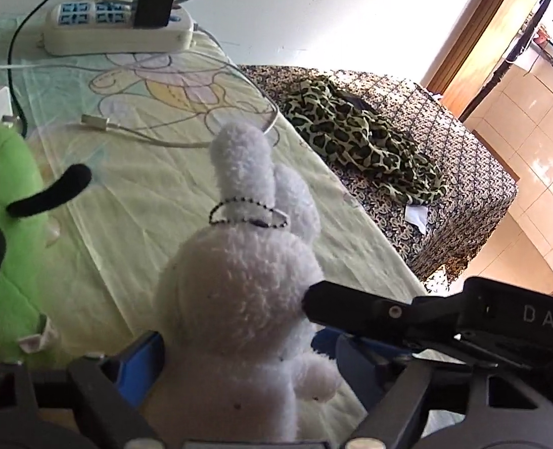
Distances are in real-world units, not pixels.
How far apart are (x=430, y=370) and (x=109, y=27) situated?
389 millimetres

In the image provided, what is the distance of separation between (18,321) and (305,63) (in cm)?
77.3

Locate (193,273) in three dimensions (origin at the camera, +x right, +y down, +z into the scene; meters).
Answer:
(-0.031, 0.018, 0.137)

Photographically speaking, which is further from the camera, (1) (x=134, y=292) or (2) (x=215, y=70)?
(2) (x=215, y=70)

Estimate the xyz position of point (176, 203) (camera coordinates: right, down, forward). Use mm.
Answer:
(-66, -14, 244)

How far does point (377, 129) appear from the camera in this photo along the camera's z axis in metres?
0.610

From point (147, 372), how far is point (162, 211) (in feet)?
0.450

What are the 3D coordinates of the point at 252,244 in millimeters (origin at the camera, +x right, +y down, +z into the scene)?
(-9, 7, 140)

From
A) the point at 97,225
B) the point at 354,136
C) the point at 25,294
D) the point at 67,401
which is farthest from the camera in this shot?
the point at 354,136

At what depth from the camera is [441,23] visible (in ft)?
2.914

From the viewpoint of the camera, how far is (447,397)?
0.276ft

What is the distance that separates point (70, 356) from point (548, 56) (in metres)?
2.111

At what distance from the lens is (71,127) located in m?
0.255

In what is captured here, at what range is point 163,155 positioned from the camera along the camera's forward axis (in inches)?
10.57

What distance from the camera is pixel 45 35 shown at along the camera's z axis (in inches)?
11.83

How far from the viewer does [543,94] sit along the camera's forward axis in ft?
5.633

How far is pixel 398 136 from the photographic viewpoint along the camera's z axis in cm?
67.0

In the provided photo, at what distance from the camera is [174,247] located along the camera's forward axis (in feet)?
0.727

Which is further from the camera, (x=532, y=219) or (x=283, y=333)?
(x=532, y=219)

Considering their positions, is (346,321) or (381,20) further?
(381,20)

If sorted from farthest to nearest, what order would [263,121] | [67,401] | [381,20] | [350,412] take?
[381,20] → [263,121] → [350,412] → [67,401]

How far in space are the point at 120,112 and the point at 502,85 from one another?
2.384m

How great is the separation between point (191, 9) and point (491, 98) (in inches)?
85.51
